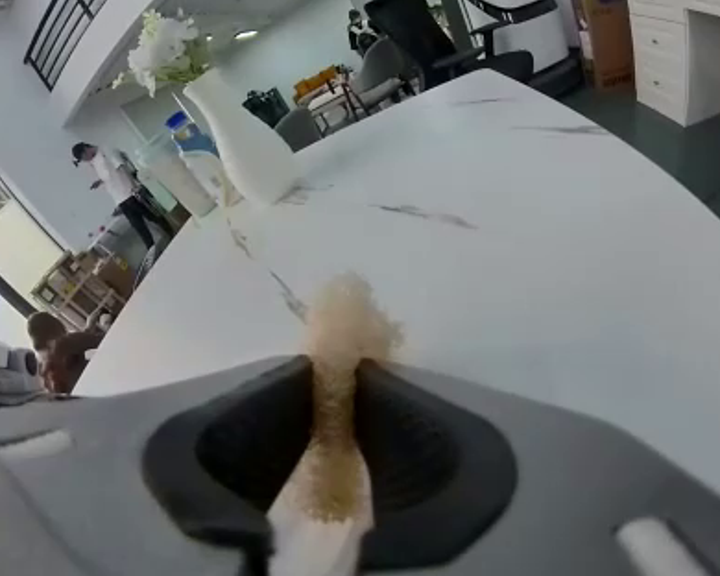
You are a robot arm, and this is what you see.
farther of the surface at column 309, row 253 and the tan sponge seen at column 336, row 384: the surface at column 309, row 253
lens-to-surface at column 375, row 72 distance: 59.2 inches
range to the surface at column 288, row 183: 14.6 inches
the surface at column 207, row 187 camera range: 17.5 inches
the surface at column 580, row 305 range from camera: 5.0 inches
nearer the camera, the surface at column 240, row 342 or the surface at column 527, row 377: the surface at column 527, row 377
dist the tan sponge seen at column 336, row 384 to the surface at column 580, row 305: 4.9 inches
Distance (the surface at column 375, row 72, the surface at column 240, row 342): 77.2 inches
